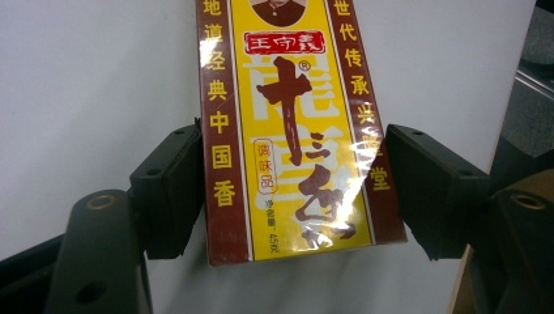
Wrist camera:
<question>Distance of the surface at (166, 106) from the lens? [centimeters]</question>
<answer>Approximately 10.9 cm.</answer>
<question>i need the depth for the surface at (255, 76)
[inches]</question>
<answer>Approximately 3.5 in.</answer>
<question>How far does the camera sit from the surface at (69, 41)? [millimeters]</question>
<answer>Approximately 111 mm.</answer>
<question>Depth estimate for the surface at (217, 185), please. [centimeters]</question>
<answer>Approximately 7.8 cm.</answer>
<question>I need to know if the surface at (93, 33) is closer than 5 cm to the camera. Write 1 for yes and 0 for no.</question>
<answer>0</answer>
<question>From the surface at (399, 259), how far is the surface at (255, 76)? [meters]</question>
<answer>Approximately 0.083 m.</answer>
